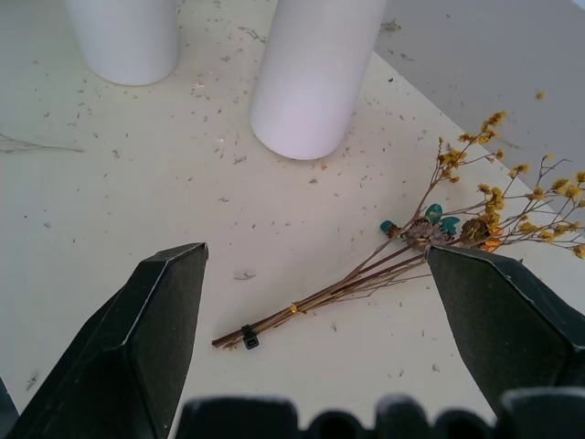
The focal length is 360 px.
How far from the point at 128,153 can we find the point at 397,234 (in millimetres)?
217

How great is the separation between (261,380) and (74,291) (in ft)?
0.415

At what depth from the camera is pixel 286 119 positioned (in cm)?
26.2

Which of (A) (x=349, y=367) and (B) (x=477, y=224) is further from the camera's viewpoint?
(B) (x=477, y=224)

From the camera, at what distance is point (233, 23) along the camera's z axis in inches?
14.70

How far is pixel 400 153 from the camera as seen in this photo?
34.2cm

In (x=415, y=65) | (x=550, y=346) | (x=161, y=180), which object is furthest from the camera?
(x=415, y=65)

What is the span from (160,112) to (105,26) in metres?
0.070

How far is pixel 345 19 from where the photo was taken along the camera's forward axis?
200 mm

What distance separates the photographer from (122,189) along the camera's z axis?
0.838ft

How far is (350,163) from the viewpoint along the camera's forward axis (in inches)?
12.64

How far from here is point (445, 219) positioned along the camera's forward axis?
27.5 centimetres

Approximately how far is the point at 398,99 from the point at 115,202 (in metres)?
0.295

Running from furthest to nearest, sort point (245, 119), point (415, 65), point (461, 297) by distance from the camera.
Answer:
point (415, 65)
point (245, 119)
point (461, 297)

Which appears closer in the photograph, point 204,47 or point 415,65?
point 204,47

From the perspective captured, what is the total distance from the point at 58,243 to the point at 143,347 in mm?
205

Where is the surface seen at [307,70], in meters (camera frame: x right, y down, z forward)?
(0.013, -0.094, 0.229)

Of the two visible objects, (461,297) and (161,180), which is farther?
(161,180)

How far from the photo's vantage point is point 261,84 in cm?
26.4

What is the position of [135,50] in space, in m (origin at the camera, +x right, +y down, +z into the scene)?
(-0.115, -0.127, 0.270)

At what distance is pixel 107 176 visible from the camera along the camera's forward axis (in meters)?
0.258

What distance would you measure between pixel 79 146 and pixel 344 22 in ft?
0.668

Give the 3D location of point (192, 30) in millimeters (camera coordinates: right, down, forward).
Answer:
(-94, -185, 353)
